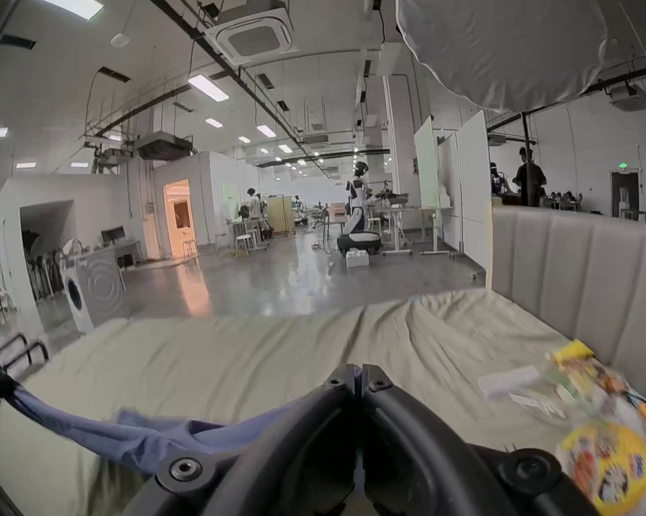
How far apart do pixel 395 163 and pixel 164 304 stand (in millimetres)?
5378

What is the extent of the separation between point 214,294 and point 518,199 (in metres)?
4.465

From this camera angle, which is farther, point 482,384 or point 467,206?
point 467,206

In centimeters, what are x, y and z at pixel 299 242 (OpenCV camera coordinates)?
(-57.8, -38.6, 602.4)

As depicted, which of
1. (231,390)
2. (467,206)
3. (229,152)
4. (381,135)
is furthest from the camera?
(229,152)

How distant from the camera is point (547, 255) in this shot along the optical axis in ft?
1.649

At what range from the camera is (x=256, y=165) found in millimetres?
7378

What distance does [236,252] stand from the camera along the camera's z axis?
18.354 ft

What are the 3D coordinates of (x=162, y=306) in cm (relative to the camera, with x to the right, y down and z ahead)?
(-208.9, 59.8, 274.4)

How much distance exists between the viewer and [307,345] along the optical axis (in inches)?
27.07

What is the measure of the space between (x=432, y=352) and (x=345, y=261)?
3.205 meters

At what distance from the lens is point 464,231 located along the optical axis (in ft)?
9.537

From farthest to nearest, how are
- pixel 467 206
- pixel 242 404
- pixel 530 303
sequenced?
pixel 467 206
pixel 530 303
pixel 242 404

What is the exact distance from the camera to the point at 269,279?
3.355 m

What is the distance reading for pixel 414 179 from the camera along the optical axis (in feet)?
17.463

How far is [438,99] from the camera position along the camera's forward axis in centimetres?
548.6

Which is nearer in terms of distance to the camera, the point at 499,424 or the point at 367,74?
the point at 499,424

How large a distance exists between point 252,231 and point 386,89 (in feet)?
15.903

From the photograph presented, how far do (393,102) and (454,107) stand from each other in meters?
2.143

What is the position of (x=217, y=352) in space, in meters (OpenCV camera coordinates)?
(-0.335, 0.287, 0.693)

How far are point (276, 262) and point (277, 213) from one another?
10.212 feet

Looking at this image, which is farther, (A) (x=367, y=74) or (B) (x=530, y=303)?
(A) (x=367, y=74)

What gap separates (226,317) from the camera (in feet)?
3.161
